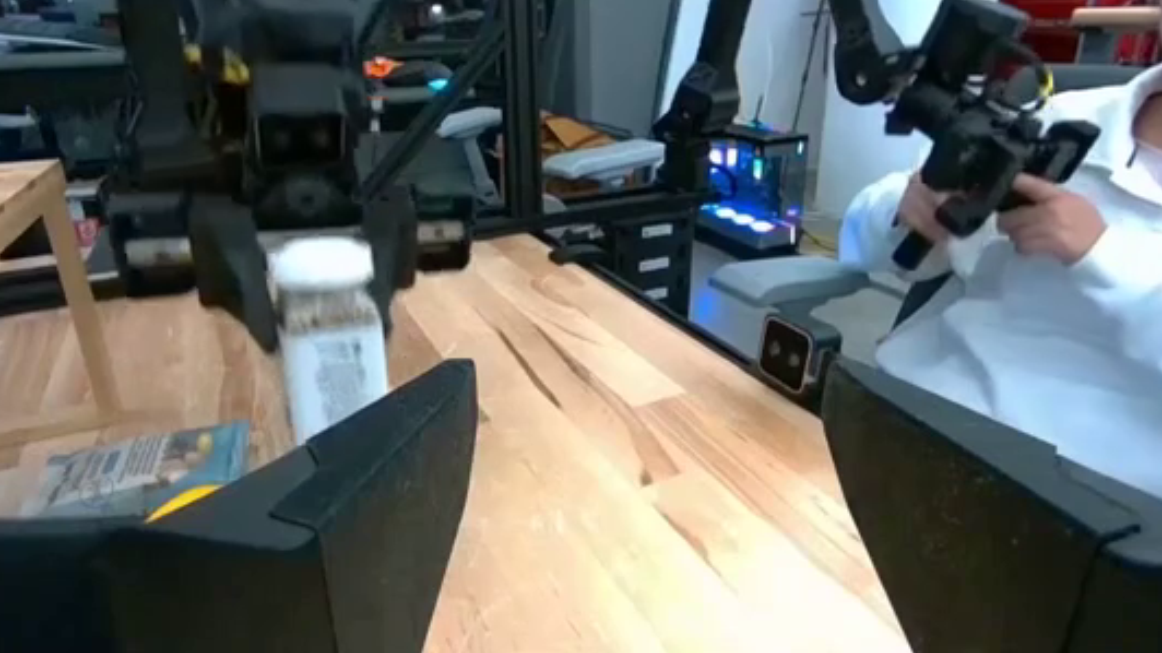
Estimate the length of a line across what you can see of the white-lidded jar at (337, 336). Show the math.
Real size: about 4.5 cm
Edge pixels: (279, 343), (383, 331)
Apparent size = sqrt((383 - 279)^2 + (343 - 331)^2) = 105 px
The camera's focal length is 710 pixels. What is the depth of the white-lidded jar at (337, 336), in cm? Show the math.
Depth = focal length * real size / apparent size = 710 * 4.5 / 105 = 30.4 cm
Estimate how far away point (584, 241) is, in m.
0.80
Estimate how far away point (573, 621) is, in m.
0.31
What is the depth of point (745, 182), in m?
1.77
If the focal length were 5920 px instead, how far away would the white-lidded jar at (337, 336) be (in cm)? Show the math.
Depth = focal length * real size / apparent size = 5920 * 4.5 / 105 = 253.7 cm
